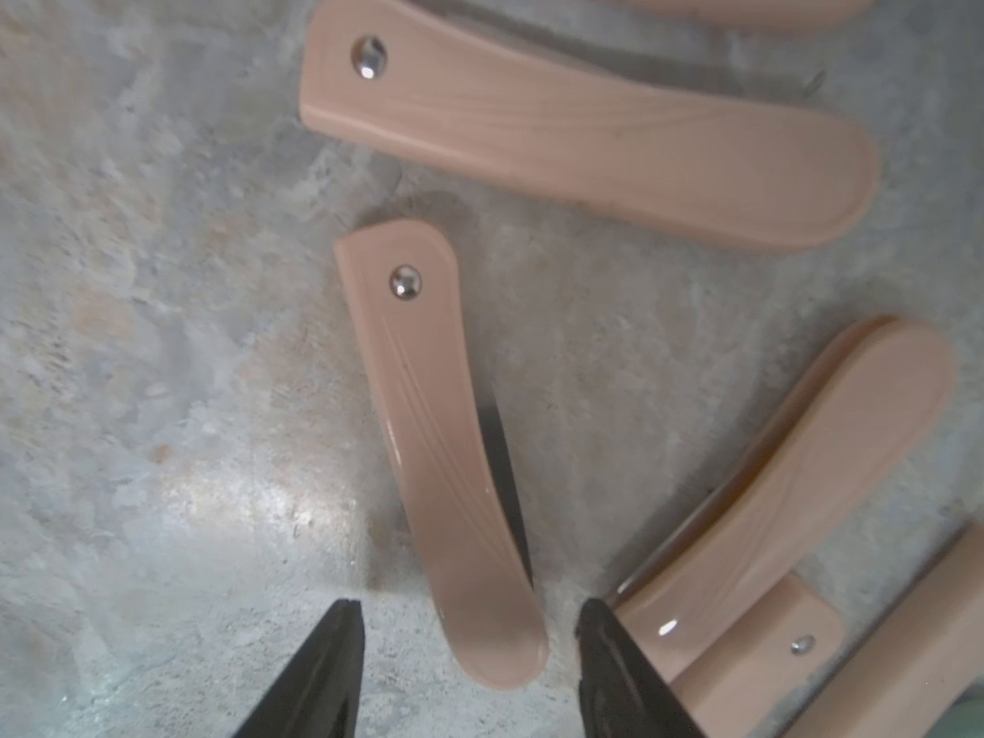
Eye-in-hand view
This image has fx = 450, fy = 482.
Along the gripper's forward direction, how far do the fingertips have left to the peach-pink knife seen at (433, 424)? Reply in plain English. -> Moving straight along its axis, the tool tip reaches the level of the peach-pink knife seen at (433, 424) after 0.011 metres.
